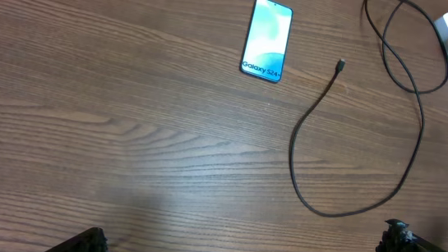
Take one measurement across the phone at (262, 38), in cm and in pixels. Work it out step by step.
True span ≈ 7.5 cm
Opposite edges: (247, 35), (286, 44)
Span in pixels = √((286 − 247)² + (44 − 35)²) = 40 px
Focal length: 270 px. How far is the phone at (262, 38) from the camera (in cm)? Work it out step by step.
Depth = focal length × true span / span in pixels = 270 × 7.5 / 40 = 50.6 cm
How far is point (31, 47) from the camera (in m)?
0.38
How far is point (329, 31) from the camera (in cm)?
52.9
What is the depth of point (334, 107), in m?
0.50
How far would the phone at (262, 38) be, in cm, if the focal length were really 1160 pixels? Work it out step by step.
Depth = focal length × true span / span in pixels = 1160 × 7.5 / 40 = 217.5 cm
